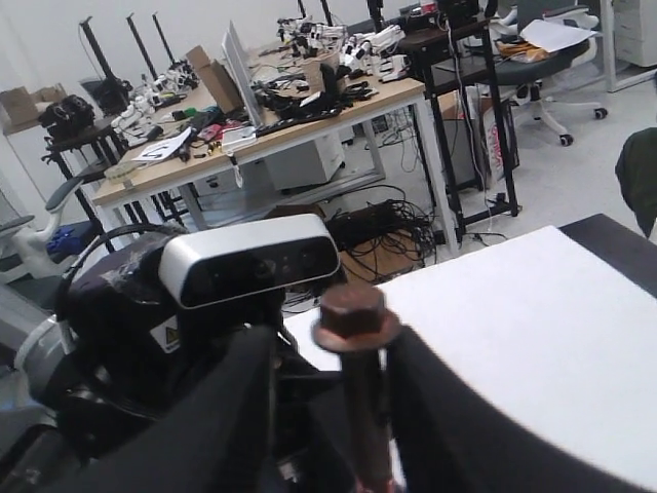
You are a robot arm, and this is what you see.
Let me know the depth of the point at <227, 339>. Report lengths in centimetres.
23
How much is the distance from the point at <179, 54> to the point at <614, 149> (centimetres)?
358
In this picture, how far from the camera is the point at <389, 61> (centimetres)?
188
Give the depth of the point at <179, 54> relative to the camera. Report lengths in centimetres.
450
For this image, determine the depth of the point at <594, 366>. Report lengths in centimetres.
51
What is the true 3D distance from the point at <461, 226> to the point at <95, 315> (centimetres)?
200
